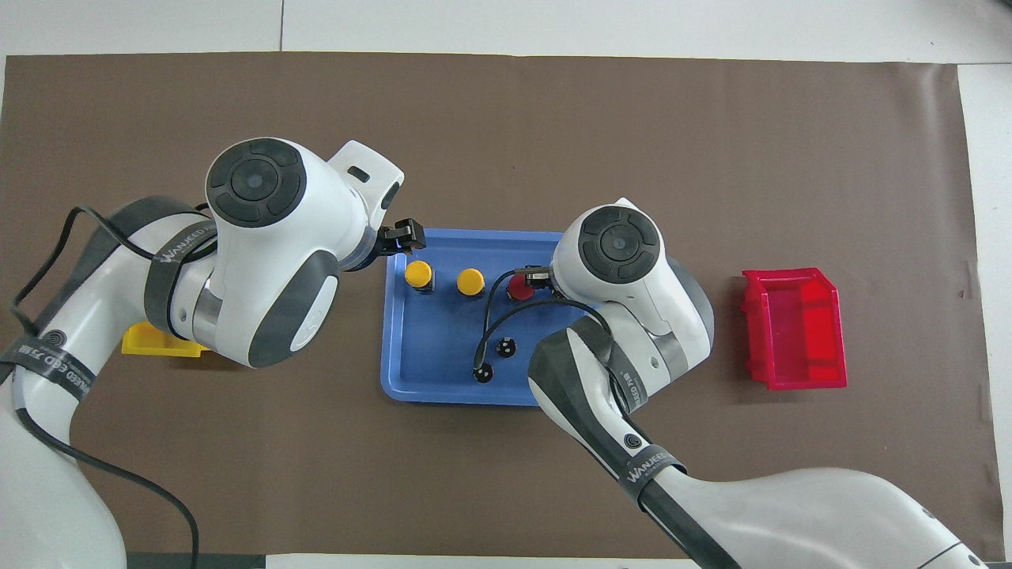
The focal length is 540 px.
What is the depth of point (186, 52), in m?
0.91
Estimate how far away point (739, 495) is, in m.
0.38
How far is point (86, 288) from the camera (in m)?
0.40
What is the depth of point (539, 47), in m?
0.91
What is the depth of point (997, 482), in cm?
81.4
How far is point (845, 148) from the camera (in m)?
0.88
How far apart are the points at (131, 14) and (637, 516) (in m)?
1.17
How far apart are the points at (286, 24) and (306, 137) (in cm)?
20.3
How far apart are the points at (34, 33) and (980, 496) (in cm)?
169.5
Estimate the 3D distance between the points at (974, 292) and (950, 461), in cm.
26.3
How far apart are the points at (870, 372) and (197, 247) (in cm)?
92.7
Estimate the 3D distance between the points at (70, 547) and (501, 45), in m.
0.84
